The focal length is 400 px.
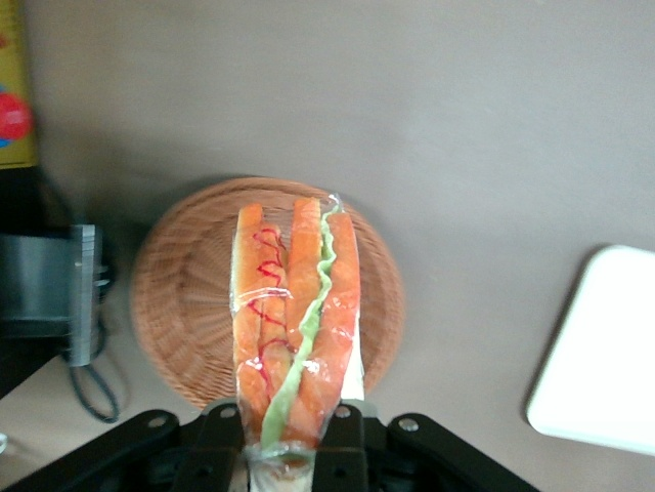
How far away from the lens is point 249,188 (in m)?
0.393

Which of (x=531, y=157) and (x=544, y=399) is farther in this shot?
(x=544, y=399)

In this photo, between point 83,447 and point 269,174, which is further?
point 269,174

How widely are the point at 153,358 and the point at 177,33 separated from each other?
348 mm

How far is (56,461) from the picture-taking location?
0.094 m

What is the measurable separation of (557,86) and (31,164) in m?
0.567

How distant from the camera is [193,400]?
0.460 meters

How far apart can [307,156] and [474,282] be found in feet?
0.820

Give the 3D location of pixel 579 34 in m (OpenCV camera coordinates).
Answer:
(0.258, -0.224, 0.409)

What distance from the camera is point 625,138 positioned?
438 mm

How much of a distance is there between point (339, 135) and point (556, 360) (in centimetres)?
39.5

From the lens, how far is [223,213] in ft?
1.411

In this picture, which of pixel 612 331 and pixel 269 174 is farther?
pixel 612 331

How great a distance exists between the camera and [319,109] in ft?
1.394

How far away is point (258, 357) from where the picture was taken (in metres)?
0.130

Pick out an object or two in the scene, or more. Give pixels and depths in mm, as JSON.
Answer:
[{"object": "basket", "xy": [190, 296], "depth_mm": 468}, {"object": "sandwich", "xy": [292, 329], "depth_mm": 136}]

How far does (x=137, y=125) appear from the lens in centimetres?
42.7

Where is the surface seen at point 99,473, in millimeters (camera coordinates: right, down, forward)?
(-53, 51, 91)
